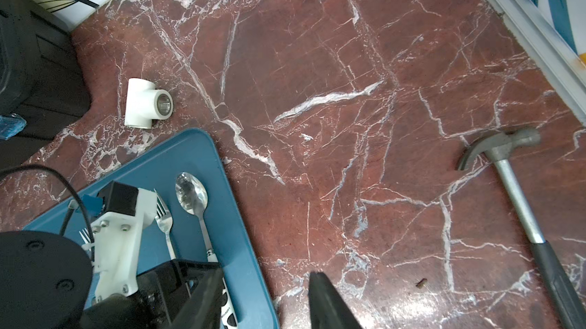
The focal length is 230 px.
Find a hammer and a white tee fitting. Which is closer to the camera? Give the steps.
Hammer: at (526, 208), depth ≈ 20.4 cm
White tee fitting: at (146, 103), depth ≈ 30.6 cm
Comparison: 20.4 < 30.6
Closer to the camera: hammer
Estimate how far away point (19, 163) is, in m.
0.41
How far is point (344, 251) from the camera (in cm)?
25.1
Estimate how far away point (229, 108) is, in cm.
31.3
